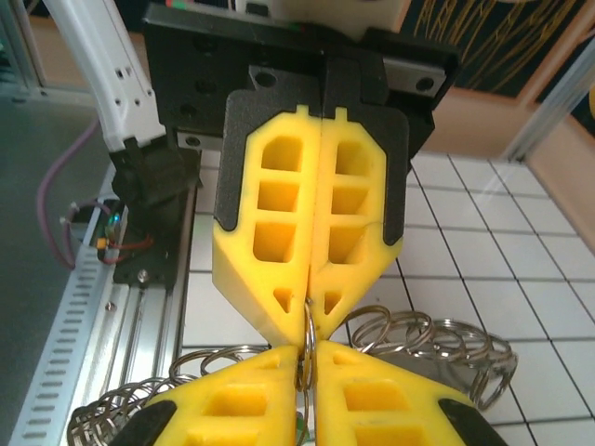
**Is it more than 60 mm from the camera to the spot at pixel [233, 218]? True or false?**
true

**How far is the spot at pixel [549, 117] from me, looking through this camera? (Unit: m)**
0.789 m

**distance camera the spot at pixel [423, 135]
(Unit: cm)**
14.1 cm

